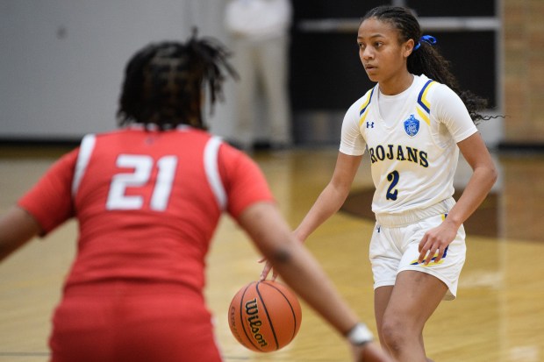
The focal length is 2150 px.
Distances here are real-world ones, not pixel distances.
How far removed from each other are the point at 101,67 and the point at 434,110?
25139mm

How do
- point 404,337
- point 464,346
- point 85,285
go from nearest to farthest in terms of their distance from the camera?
point 85,285 → point 404,337 → point 464,346

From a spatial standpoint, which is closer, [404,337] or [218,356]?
[218,356]

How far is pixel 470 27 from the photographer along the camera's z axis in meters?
30.7

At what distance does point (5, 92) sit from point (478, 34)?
7.94 meters

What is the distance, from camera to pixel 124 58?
32.9 m

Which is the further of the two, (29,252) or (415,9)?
(415,9)

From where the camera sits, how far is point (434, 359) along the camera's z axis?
10891 mm

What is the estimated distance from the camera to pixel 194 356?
199 inches

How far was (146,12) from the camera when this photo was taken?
3247 centimetres

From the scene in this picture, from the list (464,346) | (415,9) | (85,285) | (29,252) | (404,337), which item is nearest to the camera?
(85,285)

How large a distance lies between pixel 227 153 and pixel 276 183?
62.5 ft

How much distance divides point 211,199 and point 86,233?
0.32 metres

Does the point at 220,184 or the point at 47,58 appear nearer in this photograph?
the point at 220,184

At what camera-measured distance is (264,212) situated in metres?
5.14

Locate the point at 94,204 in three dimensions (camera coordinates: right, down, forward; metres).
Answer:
(-0.43, 0.06, 5.27)

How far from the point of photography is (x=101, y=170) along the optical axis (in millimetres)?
5297

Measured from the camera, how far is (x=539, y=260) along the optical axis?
1589 centimetres

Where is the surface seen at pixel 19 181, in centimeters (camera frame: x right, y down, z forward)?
(-295, 1, 2520)

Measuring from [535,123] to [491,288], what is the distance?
16.3m

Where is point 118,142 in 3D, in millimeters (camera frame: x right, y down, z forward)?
(-385, -97, 5383)

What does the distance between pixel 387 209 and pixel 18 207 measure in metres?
3.33

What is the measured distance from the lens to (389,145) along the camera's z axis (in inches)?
333
